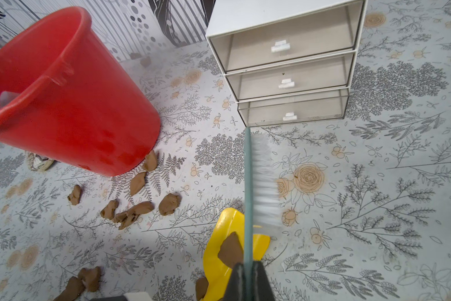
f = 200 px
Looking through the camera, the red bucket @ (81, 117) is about 254 millimetres away.
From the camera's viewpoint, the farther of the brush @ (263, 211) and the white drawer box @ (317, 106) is the white drawer box.
